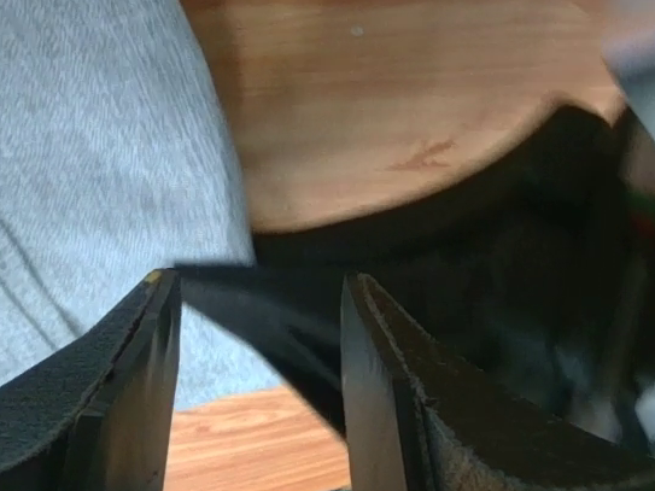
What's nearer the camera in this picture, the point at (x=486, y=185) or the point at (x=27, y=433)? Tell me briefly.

Going with the point at (x=27, y=433).

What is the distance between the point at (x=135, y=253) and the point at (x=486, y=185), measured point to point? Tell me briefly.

My estimate is 0.118 meters.

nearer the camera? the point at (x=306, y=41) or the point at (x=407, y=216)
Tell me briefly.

The point at (x=407, y=216) is nearer the lens.

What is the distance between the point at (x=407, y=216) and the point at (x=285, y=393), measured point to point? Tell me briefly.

Straight line: 0.168 meters.

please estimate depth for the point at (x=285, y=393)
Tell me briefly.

It's 0.327 meters away.

